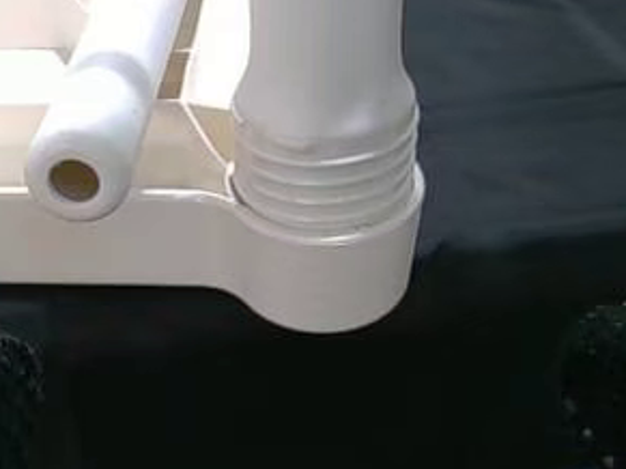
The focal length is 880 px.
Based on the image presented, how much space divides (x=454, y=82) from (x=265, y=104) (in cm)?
17.2

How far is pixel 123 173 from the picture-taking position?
21.0cm

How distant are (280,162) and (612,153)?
0.157 m

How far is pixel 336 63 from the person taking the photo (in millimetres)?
211

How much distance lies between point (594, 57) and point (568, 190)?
4.15 inches

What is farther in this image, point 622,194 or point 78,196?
point 622,194

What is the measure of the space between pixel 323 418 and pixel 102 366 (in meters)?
0.077

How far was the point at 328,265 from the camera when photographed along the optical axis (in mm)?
236

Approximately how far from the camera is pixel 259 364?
0.927ft

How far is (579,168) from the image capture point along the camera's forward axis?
0.320 meters

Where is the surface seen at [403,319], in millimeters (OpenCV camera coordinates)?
(28, 27, 283)

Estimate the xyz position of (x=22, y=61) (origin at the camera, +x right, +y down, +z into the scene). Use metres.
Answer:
(-0.131, -0.078, 0.388)

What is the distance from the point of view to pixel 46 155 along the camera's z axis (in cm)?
20.1

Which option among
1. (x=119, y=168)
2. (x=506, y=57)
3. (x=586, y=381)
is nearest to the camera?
(x=586, y=381)

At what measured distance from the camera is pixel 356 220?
9.15 inches

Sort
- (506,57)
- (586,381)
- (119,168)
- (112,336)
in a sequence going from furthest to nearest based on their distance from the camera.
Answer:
(506,57)
(112,336)
(119,168)
(586,381)

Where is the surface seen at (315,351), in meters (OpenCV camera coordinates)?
(0.000, 0.038, 0.282)

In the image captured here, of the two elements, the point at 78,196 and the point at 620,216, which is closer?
the point at 78,196

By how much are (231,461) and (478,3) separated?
10.17 inches

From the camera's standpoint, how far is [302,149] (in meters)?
0.219

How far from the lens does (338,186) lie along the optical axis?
0.225 metres

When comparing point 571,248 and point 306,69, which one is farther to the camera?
point 571,248

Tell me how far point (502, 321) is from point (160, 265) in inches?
4.44
